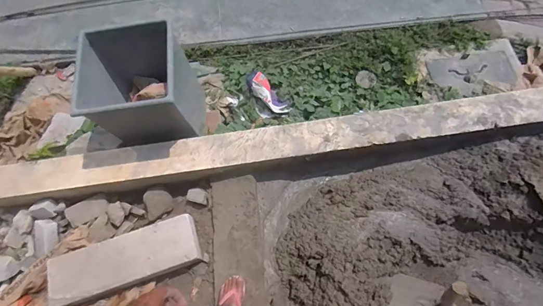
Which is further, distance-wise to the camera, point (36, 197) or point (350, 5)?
point (350, 5)

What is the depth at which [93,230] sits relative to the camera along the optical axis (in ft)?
4.624

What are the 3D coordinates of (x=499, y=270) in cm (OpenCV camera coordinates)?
(92.6, 47.9, 132.2)

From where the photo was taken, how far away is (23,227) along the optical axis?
1.462 m

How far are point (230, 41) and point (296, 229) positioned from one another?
1.201m

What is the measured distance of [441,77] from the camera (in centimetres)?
177.2

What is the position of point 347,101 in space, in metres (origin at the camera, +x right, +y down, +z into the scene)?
(0.412, -0.280, 1.757)

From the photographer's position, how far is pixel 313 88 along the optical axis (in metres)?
1.826

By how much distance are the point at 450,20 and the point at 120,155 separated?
1.966 metres

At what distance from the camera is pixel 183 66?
156.0 cm

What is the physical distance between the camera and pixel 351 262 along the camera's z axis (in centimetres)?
128.0

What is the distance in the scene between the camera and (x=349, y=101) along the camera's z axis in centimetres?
176.5

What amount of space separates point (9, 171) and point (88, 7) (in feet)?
4.006

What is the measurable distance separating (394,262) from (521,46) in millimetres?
1496

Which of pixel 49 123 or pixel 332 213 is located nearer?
pixel 332 213

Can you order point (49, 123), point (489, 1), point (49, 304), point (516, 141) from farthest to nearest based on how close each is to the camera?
point (489, 1), point (49, 123), point (516, 141), point (49, 304)

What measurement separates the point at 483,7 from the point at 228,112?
1.705m

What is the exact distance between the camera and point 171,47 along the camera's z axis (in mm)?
1305

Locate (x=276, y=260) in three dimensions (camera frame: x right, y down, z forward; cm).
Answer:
(2.3, 45.3, 136.5)

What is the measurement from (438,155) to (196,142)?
42.53 inches

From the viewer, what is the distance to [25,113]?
1.759m

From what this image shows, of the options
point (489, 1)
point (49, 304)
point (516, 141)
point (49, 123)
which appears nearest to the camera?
point (49, 304)
